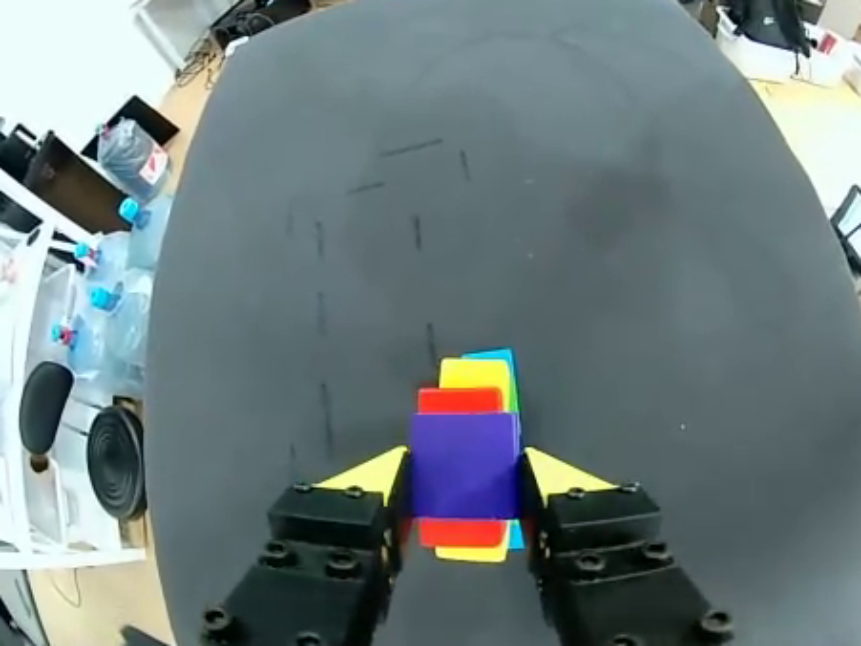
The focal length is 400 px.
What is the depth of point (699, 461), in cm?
22.2
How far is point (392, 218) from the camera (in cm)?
31.8
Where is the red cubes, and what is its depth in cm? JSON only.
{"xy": [459, 400], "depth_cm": 14.9}
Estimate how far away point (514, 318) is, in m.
0.28
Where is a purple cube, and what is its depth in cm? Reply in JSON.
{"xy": [464, 467], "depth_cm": 10.9}
